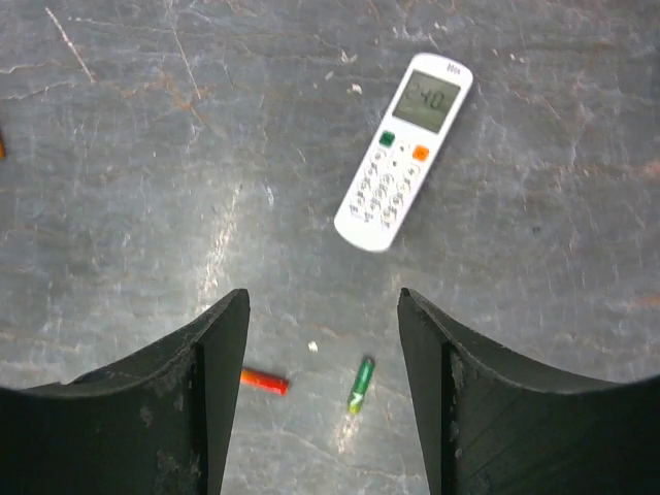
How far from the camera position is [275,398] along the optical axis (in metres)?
0.328

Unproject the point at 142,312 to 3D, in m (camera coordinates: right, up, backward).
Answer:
(-0.153, -0.053, -0.331)

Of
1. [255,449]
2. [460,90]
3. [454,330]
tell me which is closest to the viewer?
[454,330]

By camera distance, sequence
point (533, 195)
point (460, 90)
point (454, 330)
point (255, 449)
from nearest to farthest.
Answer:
point (454, 330)
point (460, 90)
point (533, 195)
point (255, 449)

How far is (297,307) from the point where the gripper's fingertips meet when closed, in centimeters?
17.6

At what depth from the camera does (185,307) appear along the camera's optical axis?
0.328m

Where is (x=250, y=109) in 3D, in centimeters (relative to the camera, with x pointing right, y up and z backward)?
(-6.1, 10.8, -31.3)

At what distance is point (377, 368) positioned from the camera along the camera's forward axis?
320 mm

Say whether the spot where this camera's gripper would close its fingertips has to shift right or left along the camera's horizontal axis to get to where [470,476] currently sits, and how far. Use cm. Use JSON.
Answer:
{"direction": "right", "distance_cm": 3.1}

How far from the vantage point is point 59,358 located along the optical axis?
0.339 meters

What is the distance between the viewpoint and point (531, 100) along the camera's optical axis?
298 millimetres

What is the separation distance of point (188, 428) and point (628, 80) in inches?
14.28

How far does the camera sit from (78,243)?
33.0 centimetres

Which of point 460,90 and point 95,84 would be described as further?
point 95,84

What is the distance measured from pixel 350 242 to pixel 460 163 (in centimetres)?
10.3

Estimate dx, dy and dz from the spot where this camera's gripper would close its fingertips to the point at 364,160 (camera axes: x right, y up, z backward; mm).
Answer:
(29, 82, -144)

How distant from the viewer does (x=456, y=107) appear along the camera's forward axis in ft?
0.934

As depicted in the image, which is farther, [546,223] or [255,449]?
[255,449]

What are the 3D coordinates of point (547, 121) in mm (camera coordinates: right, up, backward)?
(163, 95, -298)

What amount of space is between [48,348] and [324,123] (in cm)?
29.7

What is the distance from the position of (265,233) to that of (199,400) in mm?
234

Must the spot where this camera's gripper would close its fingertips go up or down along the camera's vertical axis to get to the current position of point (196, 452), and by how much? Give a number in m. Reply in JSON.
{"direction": "down", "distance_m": 0.027}

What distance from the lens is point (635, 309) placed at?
30.4 centimetres

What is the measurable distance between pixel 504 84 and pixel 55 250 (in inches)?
15.01

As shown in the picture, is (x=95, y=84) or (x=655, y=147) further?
(x=95, y=84)

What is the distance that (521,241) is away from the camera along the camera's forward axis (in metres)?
0.306

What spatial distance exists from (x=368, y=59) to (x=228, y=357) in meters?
0.263
